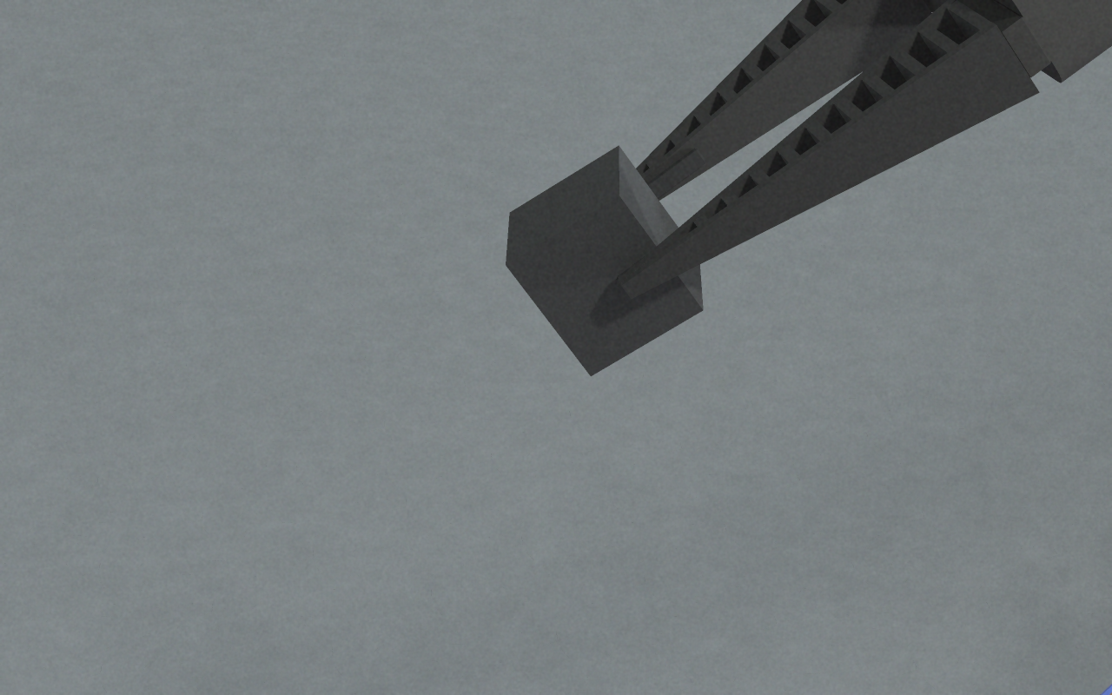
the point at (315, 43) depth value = 5.11 m
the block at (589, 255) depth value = 0.57 m
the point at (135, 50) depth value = 5.05 m
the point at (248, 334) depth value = 3.64 m
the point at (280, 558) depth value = 2.99 m
